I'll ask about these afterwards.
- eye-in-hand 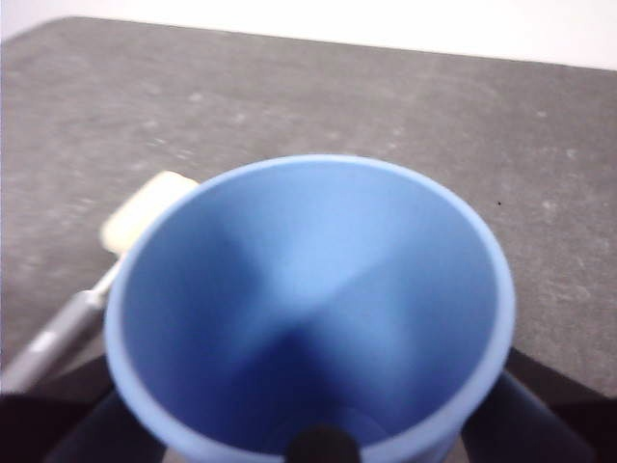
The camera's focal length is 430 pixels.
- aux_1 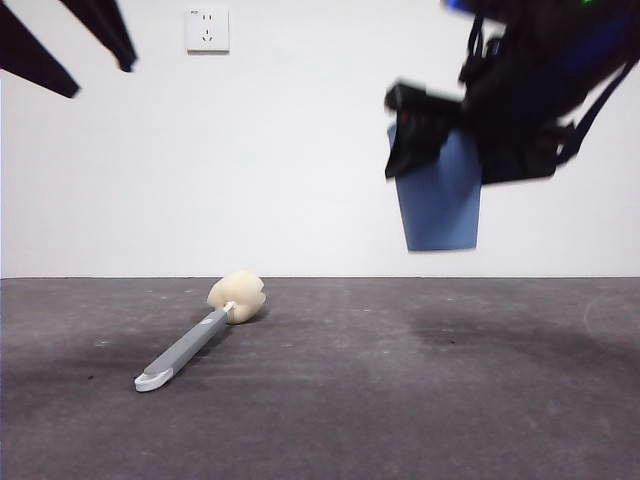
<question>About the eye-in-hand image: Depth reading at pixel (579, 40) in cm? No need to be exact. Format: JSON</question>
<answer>{"estimate_cm": 52}</answer>
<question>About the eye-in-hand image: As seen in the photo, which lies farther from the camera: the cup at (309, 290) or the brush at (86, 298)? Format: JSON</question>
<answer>{"estimate": "brush"}</answer>
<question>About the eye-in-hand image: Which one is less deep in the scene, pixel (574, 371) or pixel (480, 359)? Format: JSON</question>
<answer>{"estimate": "pixel (480, 359)"}</answer>
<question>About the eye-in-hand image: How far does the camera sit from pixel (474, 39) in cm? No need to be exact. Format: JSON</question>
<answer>{"estimate_cm": 57}</answer>
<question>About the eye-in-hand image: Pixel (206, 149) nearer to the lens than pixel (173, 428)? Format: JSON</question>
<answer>{"estimate": false}</answer>
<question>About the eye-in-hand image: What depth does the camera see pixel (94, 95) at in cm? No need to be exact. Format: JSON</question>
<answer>{"estimate_cm": 56}</answer>
